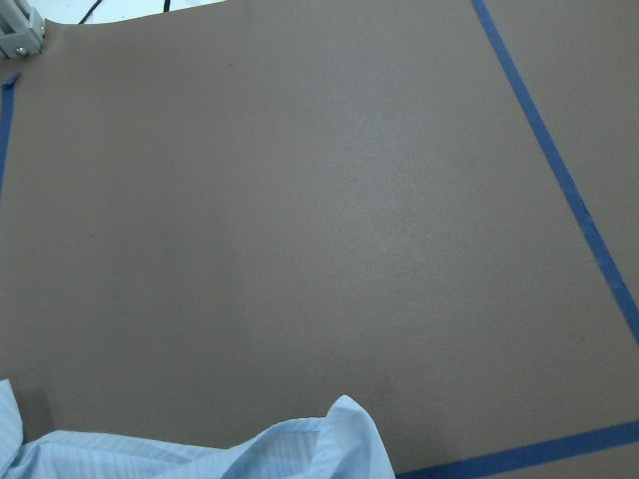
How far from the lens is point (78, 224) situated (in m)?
0.324

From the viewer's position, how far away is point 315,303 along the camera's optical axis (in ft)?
0.941

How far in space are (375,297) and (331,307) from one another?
0.092 ft

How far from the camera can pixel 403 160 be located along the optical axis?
0.328 m

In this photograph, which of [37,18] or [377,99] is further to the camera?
[37,18]

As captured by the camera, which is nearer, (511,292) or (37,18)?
(511,292)

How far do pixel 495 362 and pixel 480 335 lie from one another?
0.017 metres

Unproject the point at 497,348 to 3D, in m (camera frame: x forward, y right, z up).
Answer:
(0.268, 0.103, -0.064)

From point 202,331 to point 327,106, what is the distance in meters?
0.190

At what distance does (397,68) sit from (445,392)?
0.246 meters

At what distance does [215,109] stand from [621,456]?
344mm

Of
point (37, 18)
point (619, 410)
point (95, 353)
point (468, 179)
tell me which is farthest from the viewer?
point (37, 18)

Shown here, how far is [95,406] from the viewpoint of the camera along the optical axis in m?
0.269

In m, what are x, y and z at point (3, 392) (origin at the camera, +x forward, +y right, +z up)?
(0.274, -0.190, -0.093)

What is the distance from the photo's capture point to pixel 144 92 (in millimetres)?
373

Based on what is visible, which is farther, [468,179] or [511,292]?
[468,179]

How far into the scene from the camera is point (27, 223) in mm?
327

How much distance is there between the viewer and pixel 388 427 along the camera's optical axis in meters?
0.253

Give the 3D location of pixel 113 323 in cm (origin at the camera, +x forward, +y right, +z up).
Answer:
(29.0, -13.0, -5.4)

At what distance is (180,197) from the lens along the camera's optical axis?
328 mm

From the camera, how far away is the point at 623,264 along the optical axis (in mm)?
284

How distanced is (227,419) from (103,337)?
95 millimetres

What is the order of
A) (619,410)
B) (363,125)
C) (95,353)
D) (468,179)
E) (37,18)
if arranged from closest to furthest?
(619,410)
(95,353)
(468,179)
(363,125)
(37,18)
